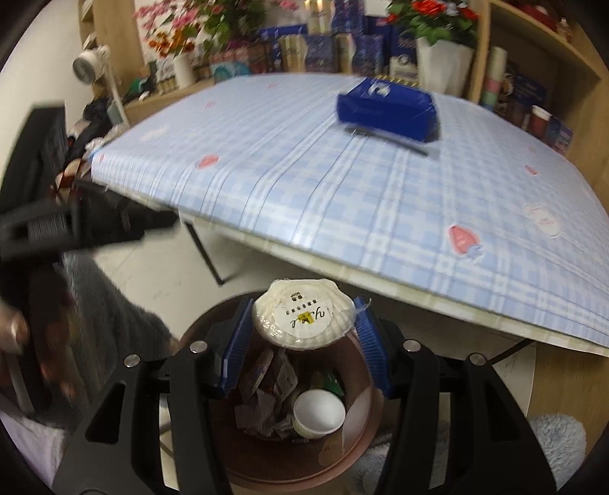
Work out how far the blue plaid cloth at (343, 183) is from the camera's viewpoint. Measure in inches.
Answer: About 7.5 in
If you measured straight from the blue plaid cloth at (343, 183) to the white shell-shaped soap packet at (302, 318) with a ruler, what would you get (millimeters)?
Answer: About 123 mm
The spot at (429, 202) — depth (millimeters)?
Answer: About 172 mm
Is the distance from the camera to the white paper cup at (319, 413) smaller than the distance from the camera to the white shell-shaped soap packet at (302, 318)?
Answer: No
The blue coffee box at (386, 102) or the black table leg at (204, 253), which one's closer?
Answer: The blue coffee box
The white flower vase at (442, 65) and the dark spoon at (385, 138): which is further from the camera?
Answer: The white flower vase
